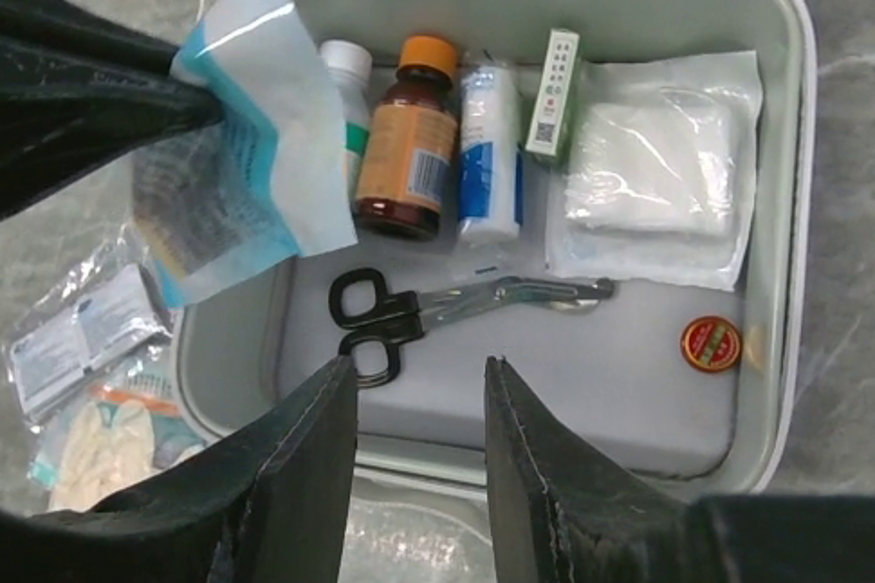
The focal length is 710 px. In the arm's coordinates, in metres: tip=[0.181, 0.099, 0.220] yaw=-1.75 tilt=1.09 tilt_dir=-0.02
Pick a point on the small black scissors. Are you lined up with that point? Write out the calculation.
Small black scissors: at (399, 316)
Spot straight below the gripper: (563, 403)
Error right in the picture ≈ -0.081 m
Error up in the picture ≈ 0.044 m
Picture right, in the arm's axes = (cos(yaw), sin(yaw)) = (cos(-1.75), sin(-1.75)) = (-0.178, -0.984)
Picture up, in the arm's axes = (-sin(yaw), cos(yaw)) = (0.984, -0.178)
Move = error right × picture right + error up × picture up = -0.081 × (-0.178, -0.984) + 0.044 × (0.984, -0.178) = (0.058, 0.072) m
Goal = tip + move = (0.181, 0.099) + (0.058, 0.072) = (0.239, 0.171) m
Length of the move = √(0.058² + 0.072²) = 0.092 m
Lined up (within 0.02 m)? 0.092 ≥ 0.02, so no
